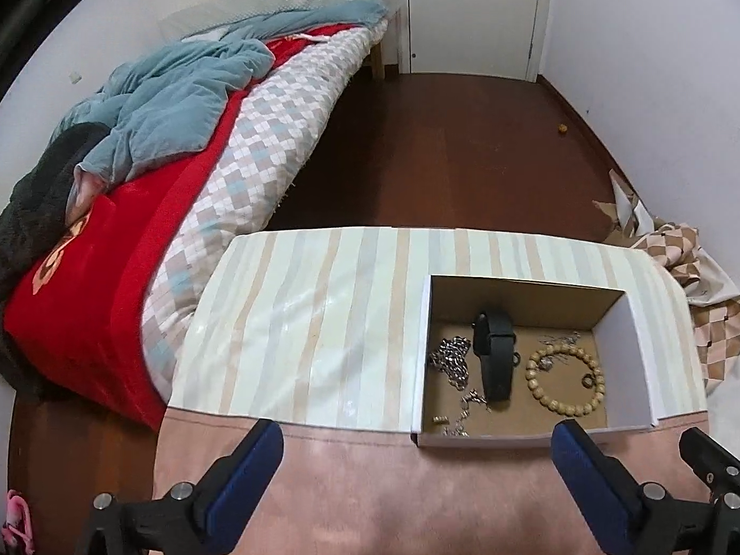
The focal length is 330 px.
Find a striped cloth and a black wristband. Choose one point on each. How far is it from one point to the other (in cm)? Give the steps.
Striped cloth: at (307, 328), depth: about 29.9 cm
Black wristband: at (494, 338), depth: about 24.1 cm
Gap across the image: about 16.2 cm
Depth gap = 29.9 - 24.1 = 5.8 cm
Straight-line distance = sqrt(gap across the image^2 + depth gap^2) = sqrt(16.2^2 + 5.8^2) = 17.2 cm
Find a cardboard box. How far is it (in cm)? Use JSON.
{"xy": [541, 309], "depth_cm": 27.0}
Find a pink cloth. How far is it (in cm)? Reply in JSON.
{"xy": [384, 545], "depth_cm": 21.1}
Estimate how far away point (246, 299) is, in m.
0.316
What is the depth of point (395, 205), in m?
1.006
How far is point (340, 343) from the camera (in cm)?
29.2
